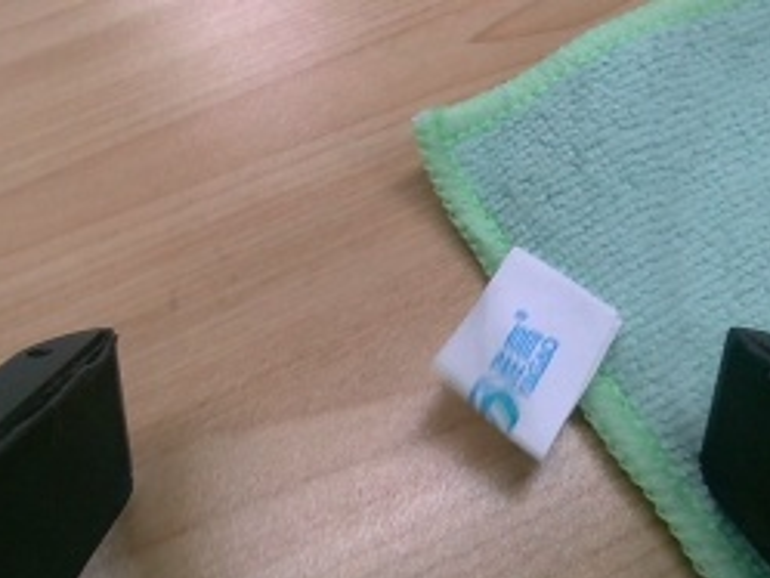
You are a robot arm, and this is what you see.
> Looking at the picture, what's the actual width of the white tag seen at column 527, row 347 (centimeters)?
2.0
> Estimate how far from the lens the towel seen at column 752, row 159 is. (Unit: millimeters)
123
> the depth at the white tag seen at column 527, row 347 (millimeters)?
98
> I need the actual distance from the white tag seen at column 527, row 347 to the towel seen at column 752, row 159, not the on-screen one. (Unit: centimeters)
6.5
